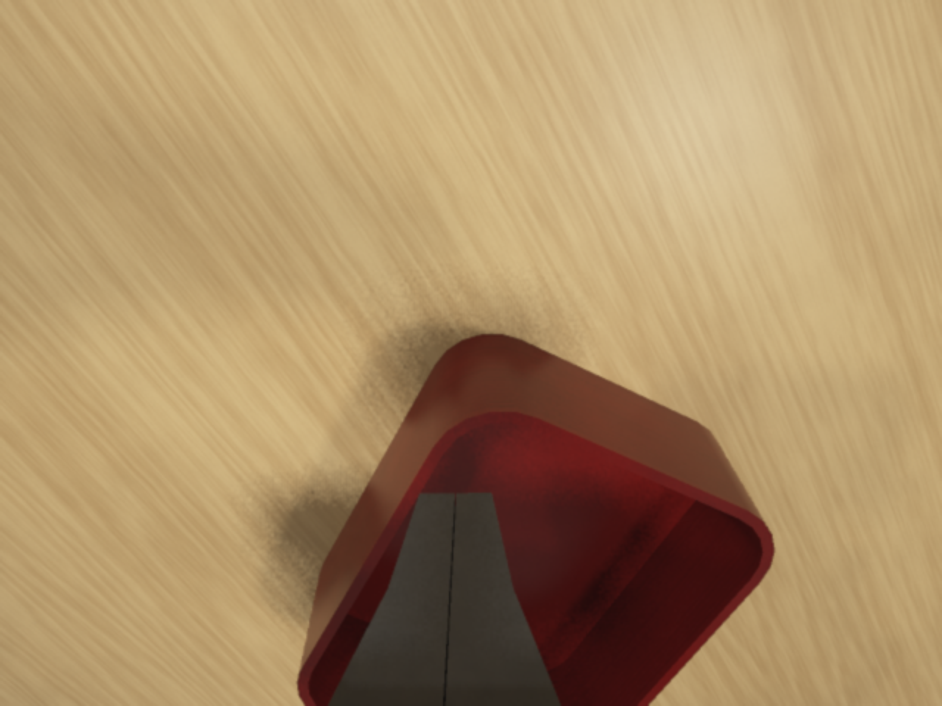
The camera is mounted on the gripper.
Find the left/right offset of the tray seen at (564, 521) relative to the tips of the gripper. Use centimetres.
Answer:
3.3 cm to the right
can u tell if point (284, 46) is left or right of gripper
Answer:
left
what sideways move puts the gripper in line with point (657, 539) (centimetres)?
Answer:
6.5 cm to the right
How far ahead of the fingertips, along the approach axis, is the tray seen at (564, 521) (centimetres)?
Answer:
9.8 cm
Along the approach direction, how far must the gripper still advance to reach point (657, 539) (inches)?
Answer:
3.9 in
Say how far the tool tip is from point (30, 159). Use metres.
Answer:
0.152 m
